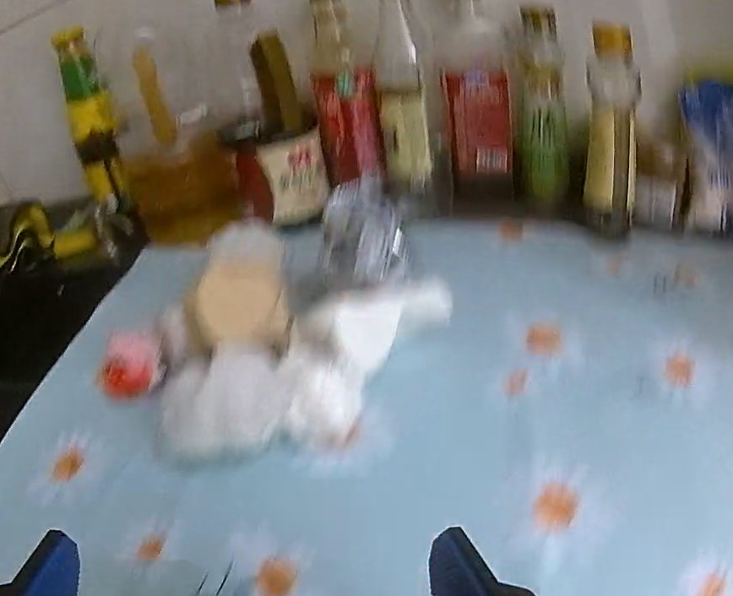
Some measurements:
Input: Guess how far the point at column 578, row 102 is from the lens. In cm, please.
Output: 48.2 centimeters.
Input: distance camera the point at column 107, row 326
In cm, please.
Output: 42.3 centimeters.
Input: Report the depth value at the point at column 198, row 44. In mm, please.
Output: 447 millimeters.
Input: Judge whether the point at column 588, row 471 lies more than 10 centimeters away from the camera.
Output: Yes.
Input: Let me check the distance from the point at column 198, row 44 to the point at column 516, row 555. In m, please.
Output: 0.490 meters.
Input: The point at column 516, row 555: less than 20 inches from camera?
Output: Yes.
